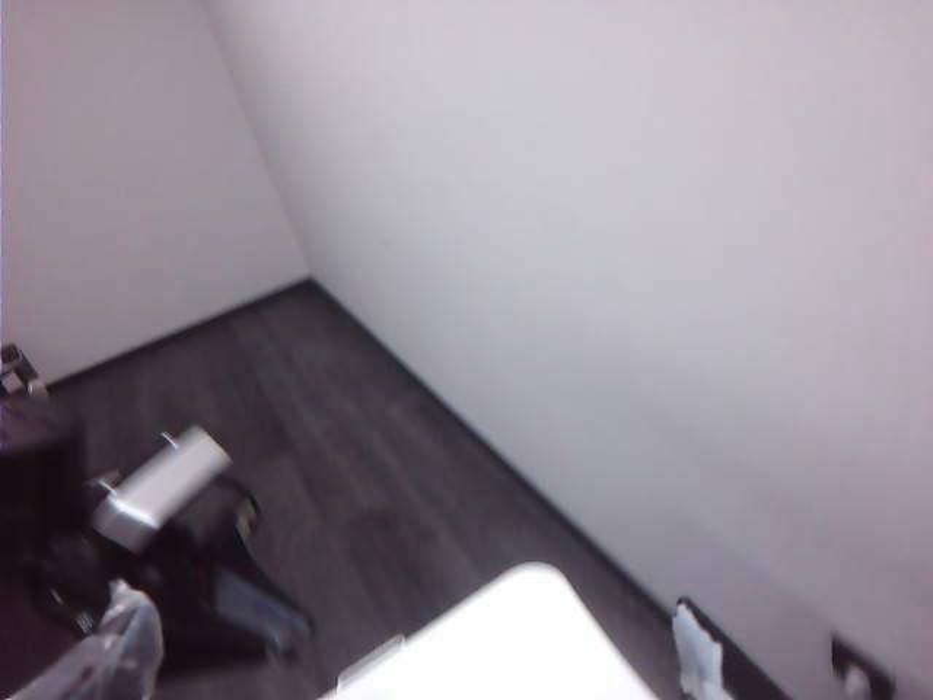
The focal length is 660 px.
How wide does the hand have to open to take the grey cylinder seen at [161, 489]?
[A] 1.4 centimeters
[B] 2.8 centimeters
B

